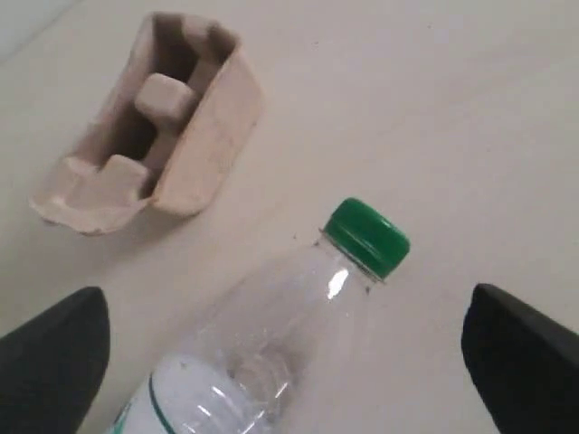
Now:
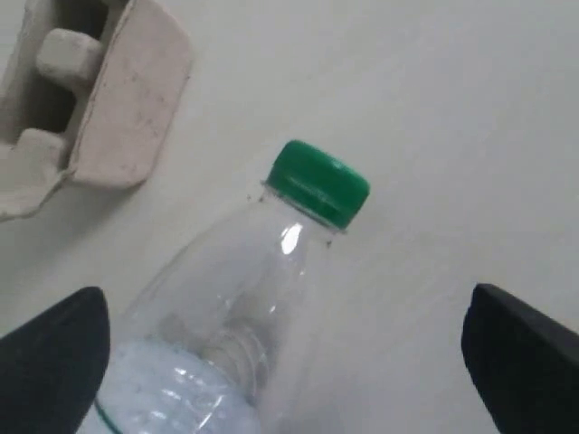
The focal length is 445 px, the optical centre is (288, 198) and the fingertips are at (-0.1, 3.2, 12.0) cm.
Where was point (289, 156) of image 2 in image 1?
[346, 211]
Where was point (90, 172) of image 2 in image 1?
[167, 200]
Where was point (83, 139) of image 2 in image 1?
[169, 172]
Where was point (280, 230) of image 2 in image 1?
[329, 273]
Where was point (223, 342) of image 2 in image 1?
[256, 366]
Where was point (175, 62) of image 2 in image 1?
[248, 111]
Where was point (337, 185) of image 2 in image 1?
[383, 241]
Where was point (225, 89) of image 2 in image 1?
[287, 139]
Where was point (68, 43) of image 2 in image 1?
[167, 88]
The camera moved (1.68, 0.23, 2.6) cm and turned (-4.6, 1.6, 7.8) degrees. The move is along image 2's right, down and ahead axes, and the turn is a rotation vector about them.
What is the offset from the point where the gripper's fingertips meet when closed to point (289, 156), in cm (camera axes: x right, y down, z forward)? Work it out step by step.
Match in image 1: (346, 211)
Lens distortion: small
Corrected for the turn = (346, 211) rotated by (4.6, -1.6, -7.8) degrees = (332, 168)
Disparity in x = 332 − 289 = 43 px
Pixels from centre = 332 − 288 = 44 px
Depth = (focal length × move right − pixels from centre × move ahead) / disparity = (445 × 1.68 − 44 × 2.6) / 43 = (747.6 − 114.4) / 43 = 633.2 / 43 = 14.7 cm
Right of the camera = (x − centre x) × depth / focal length = (289 − 288) × 14.7 / 445 = 0.0 cm
Down from the camera = (y − centre y) × depth / focal length = (156 − 198) × 14.7 / 445 = -1.4 cm
Offset = (right, down, depth) − fingertips = (0.0, -1.4, 14.7) − (-0.1, 3.2, 12.0) = (0.1, -4.6, 2.7) cm
If I closed now, would that point be between the fingertips? no
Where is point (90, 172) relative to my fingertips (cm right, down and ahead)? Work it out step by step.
Match in image 1: (167, 200)
Lens distortion: small
Corrected for the turn = (167, 200) rotated by (4.6, -1.6, -7.8) degrees = (152, 182)
Disparity in x = 152 − 90 = 62 px
Pixels from centre = 152 − 288 = -136 px
Depth = (focal length × move right − pixels from centre × move ahead) / disparity = (445 × 1.68 − (-136) × 2.6) / 62 = (747.6 − (-353.6)) / 62 = 1101.2 / 62 = 17.8 cm
Right of the camera = (x − centre x) × depth / focal length = (90 − 288) × 17.8 / 445 = -7.9 cm
Down from the camera = (y − centre y) × depth / focal length = (172 − 198) × 17.8 / 445 = -1.0 cm
Offset = (right, down, depth) − fingertips = (-7.9, -1.0, 17.8) − (-0.1, 3.2, 12.0) = (-7.8, -4.2, 5.8) cm
If I closed now, would that point be between the fingertips? no
